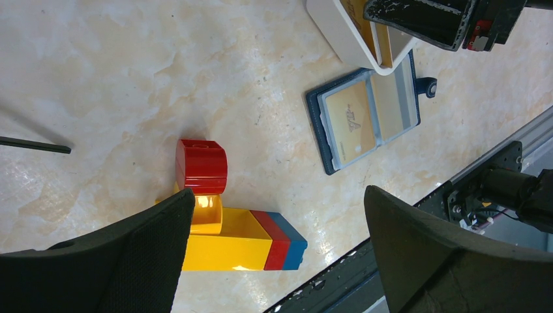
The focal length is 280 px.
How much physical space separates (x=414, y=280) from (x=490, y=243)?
0.093ft

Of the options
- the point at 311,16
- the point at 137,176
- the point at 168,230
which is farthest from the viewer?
the point at 311,16

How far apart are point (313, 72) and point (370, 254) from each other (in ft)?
0.919

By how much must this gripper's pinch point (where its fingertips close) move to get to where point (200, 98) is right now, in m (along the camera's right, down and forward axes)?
(-0.073, -0.072, 0.107)

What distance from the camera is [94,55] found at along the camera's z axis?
0.214 m

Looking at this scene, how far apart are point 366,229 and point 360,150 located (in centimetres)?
12.9

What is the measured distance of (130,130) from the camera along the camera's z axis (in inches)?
9.36

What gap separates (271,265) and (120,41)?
0.229 meters

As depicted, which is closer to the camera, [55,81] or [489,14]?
[489,14]

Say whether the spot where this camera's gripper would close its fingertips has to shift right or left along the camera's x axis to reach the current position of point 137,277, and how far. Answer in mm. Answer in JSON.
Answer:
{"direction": "left", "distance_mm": 45}

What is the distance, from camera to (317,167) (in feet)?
1.097

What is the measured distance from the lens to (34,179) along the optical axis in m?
0.218

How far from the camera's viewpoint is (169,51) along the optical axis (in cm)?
23.5

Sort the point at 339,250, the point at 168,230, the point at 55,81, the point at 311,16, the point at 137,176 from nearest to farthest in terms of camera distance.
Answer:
the point at 168,230 < the point at 55,81 < the point at 137,176 < the point at 311,16 < the point at 339,250

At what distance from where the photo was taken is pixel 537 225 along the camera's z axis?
0.396m

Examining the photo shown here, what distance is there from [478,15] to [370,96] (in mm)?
159

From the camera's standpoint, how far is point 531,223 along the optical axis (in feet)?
1.332

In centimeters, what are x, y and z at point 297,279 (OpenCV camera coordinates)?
(2.2, 16.1, 36.8)

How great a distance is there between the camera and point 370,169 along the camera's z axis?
0.372 m

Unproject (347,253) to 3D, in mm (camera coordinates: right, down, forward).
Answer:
(94, 137, 398)

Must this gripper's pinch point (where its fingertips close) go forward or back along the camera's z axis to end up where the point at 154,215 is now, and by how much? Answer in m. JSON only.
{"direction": "back", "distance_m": 0.047}

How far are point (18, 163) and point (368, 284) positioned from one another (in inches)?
17.25

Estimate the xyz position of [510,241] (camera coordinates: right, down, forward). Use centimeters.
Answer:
(49.9, 18.5, 60.5)

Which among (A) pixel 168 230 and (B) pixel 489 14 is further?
(B) pixel 489 14

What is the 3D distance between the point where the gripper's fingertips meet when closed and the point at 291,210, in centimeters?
19.0

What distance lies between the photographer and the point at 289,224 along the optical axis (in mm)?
300

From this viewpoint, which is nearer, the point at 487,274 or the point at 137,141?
the point at 487,274
